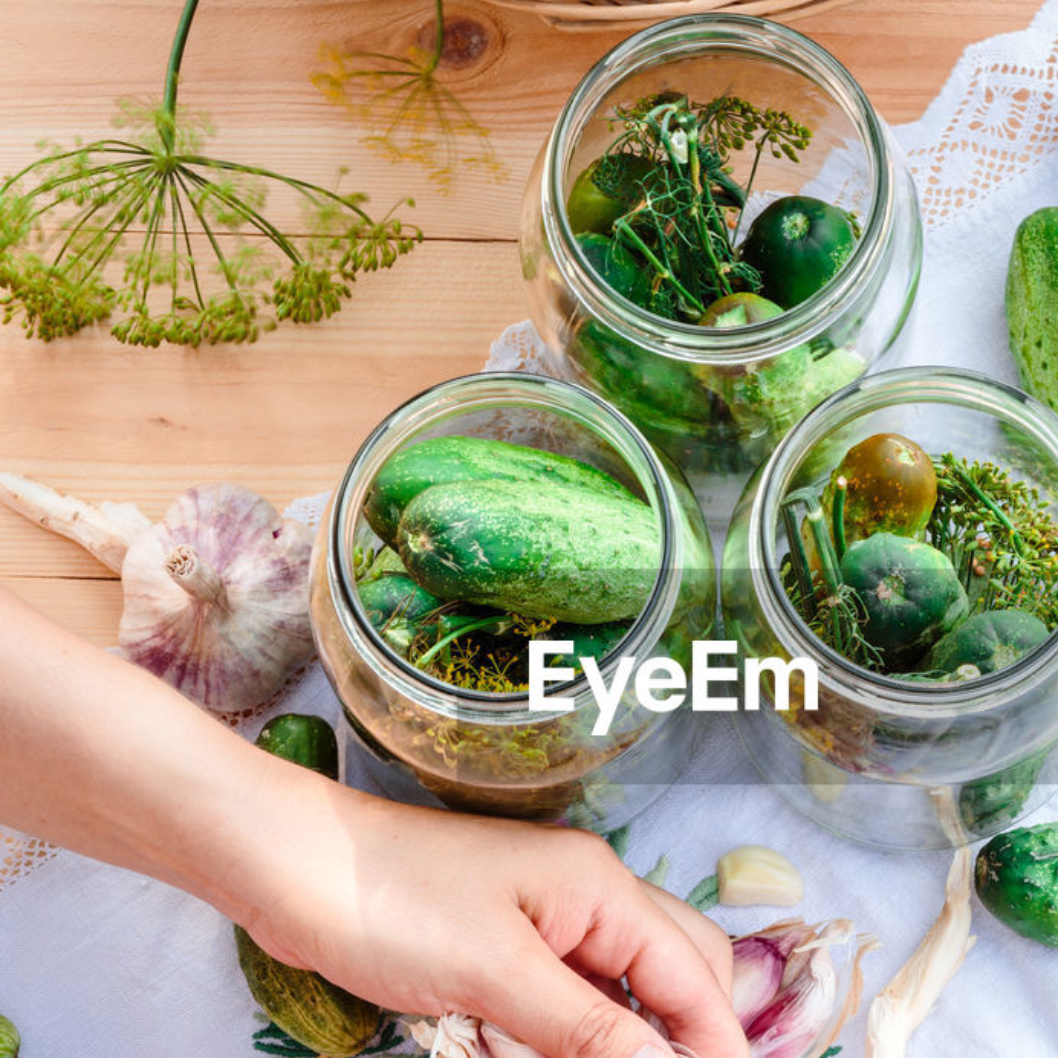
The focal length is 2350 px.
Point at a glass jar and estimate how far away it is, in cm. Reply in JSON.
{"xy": [760, 358], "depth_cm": 60.0}
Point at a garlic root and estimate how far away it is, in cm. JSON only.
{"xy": [905, 1020], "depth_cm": 65.6}
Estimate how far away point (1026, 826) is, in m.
0.663
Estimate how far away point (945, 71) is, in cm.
71.3
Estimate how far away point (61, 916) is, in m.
0.682
